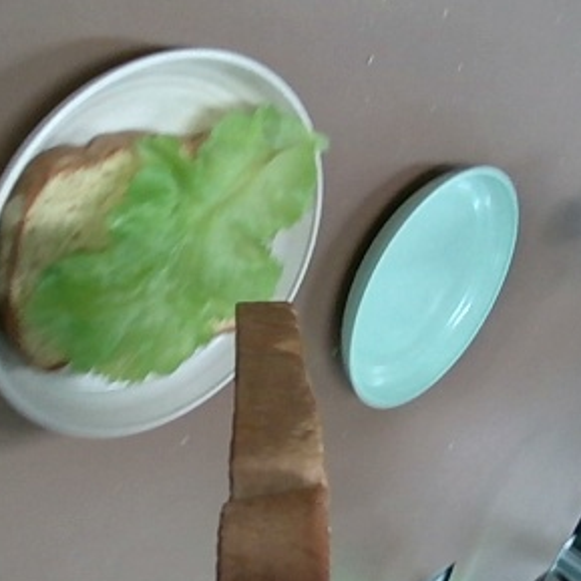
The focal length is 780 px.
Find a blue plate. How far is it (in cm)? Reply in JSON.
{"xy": [429, 278], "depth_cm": 62.7}
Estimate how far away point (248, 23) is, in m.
0.381
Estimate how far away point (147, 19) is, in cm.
33.9
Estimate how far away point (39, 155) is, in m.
0.320
